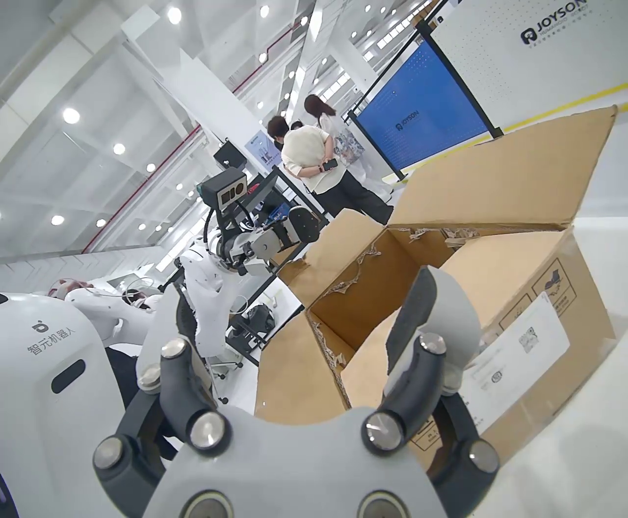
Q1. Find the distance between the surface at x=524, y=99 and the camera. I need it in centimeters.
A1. approx. 169.8 cm

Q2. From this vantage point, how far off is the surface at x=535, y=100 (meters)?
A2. approx. 1.648 m

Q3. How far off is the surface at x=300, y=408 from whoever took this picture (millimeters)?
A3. approx. 253 mm

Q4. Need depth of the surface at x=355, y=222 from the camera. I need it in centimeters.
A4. approx. 51.4 cm

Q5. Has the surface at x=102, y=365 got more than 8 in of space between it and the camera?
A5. yes

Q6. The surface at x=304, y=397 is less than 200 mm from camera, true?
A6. no

